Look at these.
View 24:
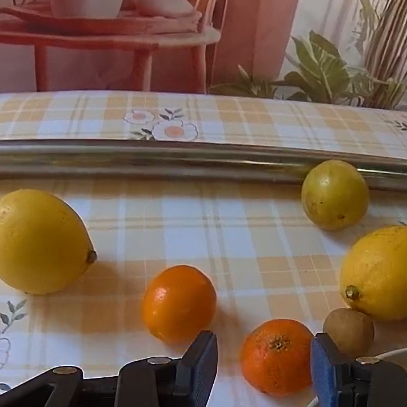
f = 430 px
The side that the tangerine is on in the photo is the right.
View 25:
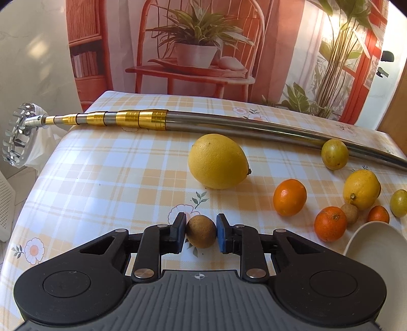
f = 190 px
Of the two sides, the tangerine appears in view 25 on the right.
